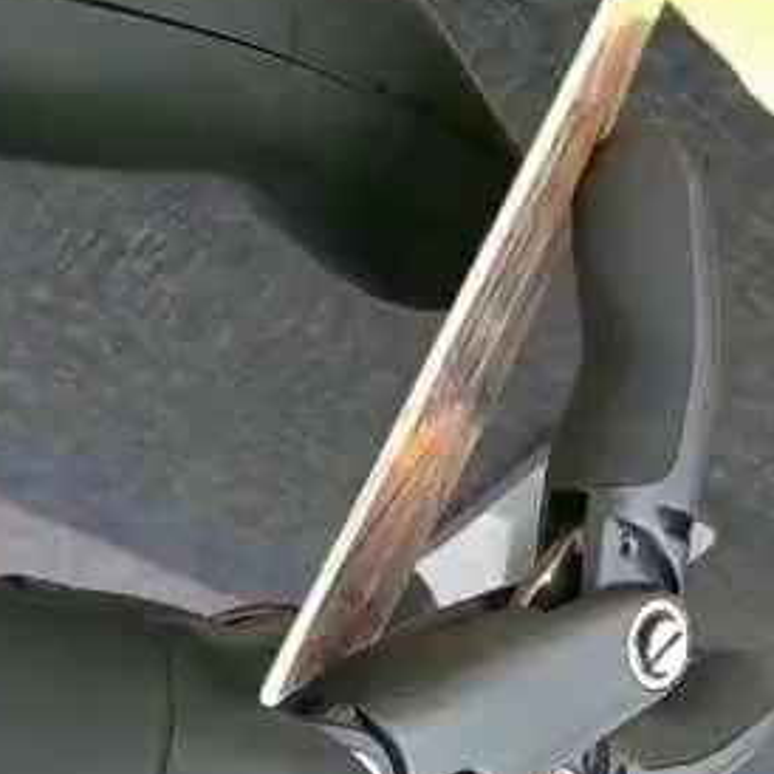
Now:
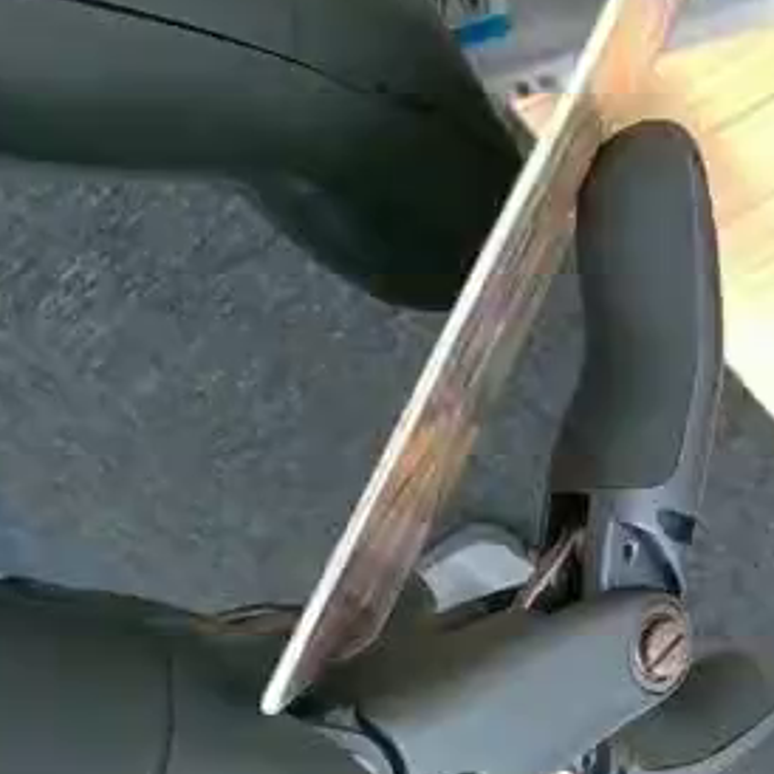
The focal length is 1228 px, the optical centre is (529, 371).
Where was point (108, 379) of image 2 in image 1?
[186, 337]
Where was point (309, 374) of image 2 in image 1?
[376, 310]
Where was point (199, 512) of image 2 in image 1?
[285, 458]
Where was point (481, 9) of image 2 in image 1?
out of view
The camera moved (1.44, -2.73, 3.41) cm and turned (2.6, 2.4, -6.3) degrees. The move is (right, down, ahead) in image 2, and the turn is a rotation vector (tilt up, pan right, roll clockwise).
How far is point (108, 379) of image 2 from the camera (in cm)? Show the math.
Same point in image 1: (186, 337)
Lens distortion: small
With the camera's turn undone = (186, 337) rotated by (-2.6, -2.4, 6.3) degrees = (133, 352)
Disparity in y = 352 − 379 = -27 px
Pixels from centre = 352 − 371 = -19 px
Depth = (focal length × move down − pixels from centre × move ahead) ÷ disparity = (1228 × (-2.73) − (-19) × 3.41) ÷ (-27) = (-3352.44 − (-64.79)) ÷ (-27) = -3287.65 ÷ (-27) = 121.8 cm
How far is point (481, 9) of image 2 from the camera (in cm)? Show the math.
Same point in image 1: out of view, so can't triangulate
Depth ≈ 14.0 cm
